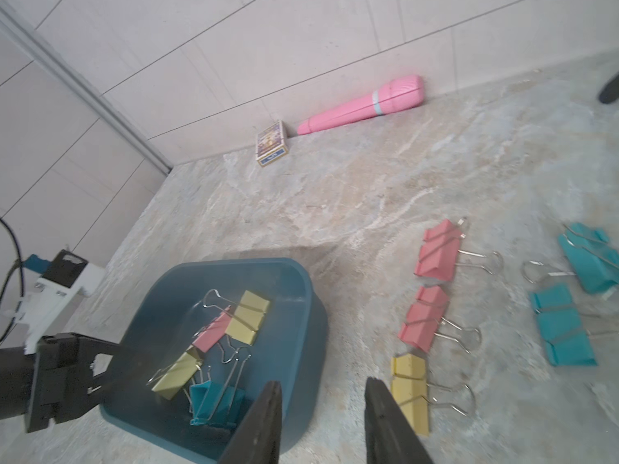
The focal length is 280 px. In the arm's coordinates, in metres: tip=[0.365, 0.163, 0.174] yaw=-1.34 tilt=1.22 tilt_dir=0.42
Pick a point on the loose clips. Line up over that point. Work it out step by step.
Loose clips: pixel (427, 317)
Where the gripper would land: (419, 444)
Error right in the picture ≈ 0.028 m
Error up in the picture ≈ 0.079 m
Picture right, in the arm's axes = (cos(yaw), sin(yaw)) = (cos(-1.34), sin(-1.34)) = (0.229, -0.973)
Picture up, in the arm's axes = (-sin(yaw), cos(yaw)) = (0.973, 0.229)
Move = error right × picture right + error up × picture up = 0.028 × (0.229, -0.973) + 0.079 × (0.973, 0.229) = (0.083, -0.009) m
Goal = tip + move = (0.365, 0.163) + (0.083, -0.009) = (0.448, 0.154) m
Distance to move = √(0.083² + (-0.009)²) = 0.083 m
Lined up already (within 0.02 m)? 0.083 ≥ 0.02, so no
